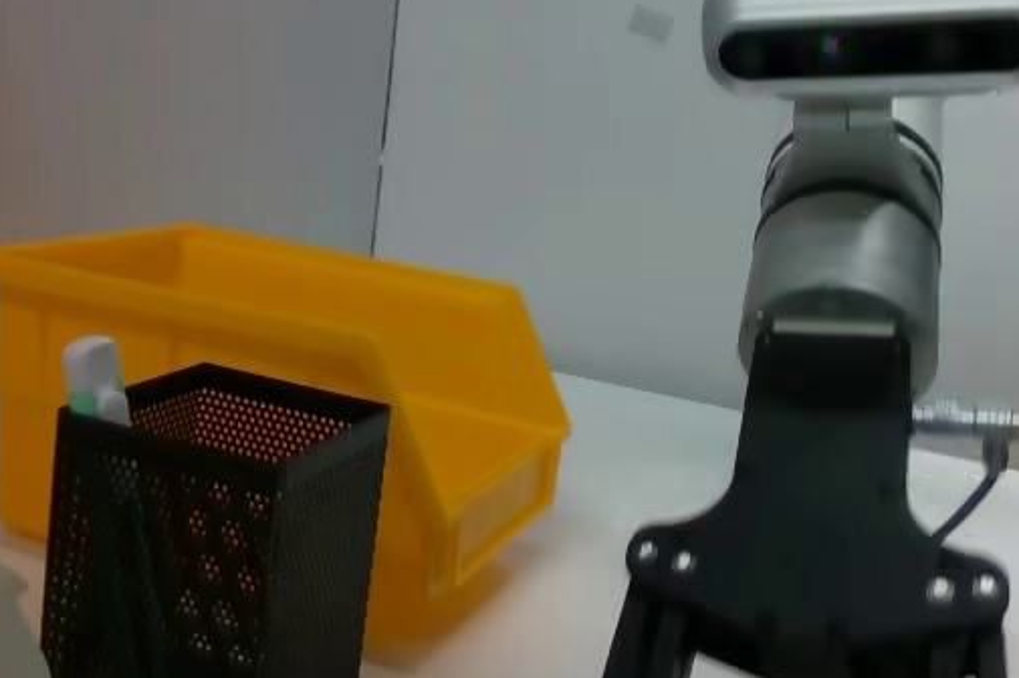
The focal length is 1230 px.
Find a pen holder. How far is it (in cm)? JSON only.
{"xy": [204, 570], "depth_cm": 33.6}
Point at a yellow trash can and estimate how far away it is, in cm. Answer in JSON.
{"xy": [321, 348], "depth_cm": 44.2}
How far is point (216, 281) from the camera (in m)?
0.606
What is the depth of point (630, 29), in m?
0.887
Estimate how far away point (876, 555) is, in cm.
29.0
